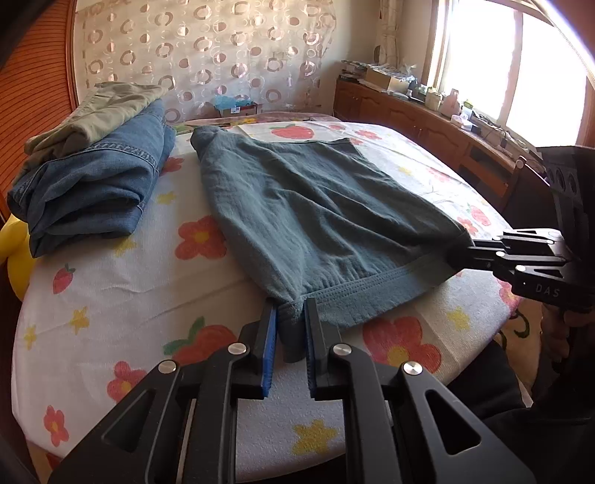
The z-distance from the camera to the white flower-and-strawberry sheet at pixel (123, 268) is 153 millimeters.
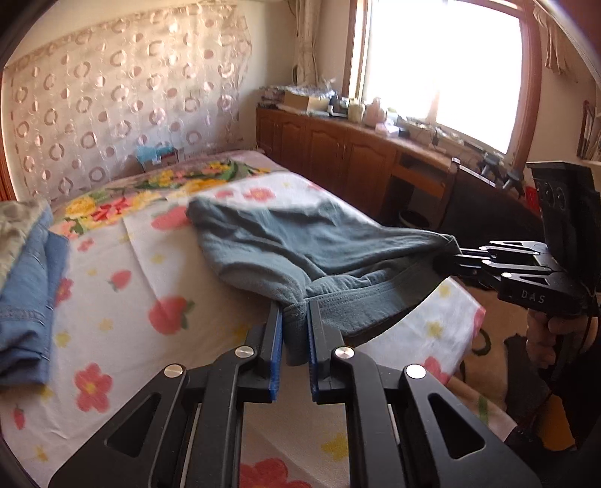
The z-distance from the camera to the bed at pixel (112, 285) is 227 millimeters.
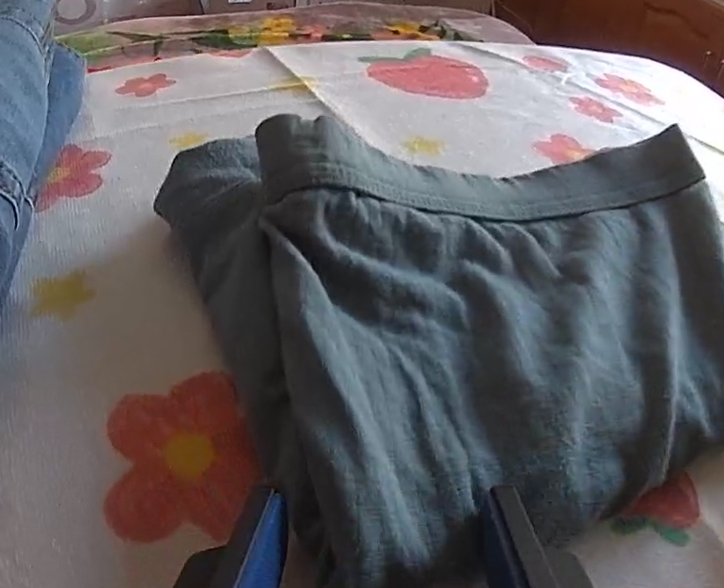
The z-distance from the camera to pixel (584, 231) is 167 millimeters.
